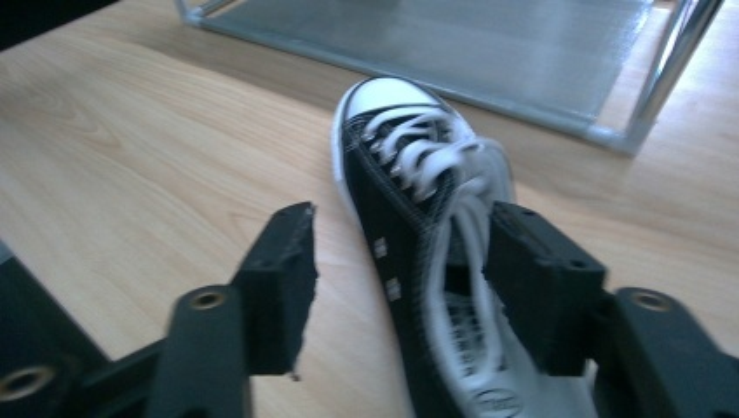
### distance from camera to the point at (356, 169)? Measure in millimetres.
Roughly 208 millimeters.

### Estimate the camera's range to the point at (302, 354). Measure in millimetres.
It's about 191 millimeters away.

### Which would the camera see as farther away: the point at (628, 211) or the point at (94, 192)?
The point at (94, 192) is the farther one.

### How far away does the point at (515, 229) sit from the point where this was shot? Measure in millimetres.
That's 86 millimeters.

